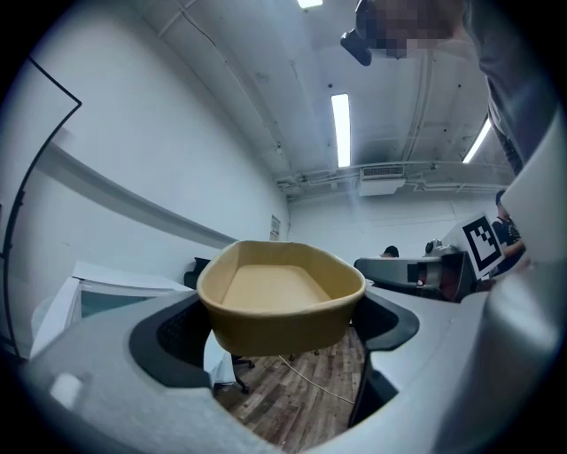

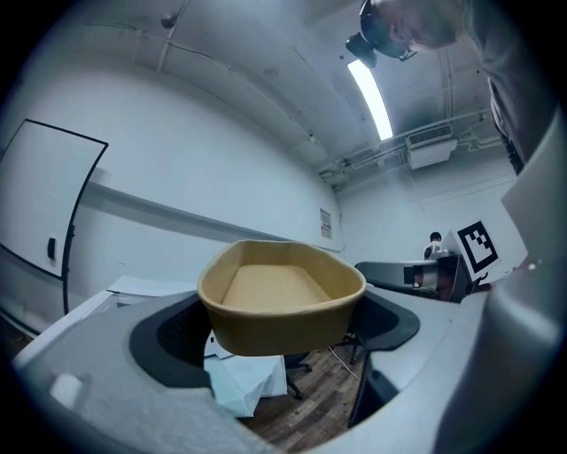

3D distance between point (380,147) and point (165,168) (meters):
3.23
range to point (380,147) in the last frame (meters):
2.01
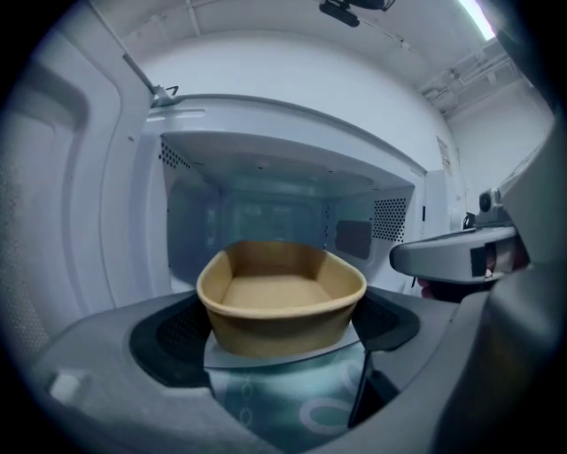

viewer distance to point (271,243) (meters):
0.21
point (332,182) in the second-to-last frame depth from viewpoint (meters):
3.02
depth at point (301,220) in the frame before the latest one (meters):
2.02
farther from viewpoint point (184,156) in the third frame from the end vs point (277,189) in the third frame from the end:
point (277,189) in the third frame from the end
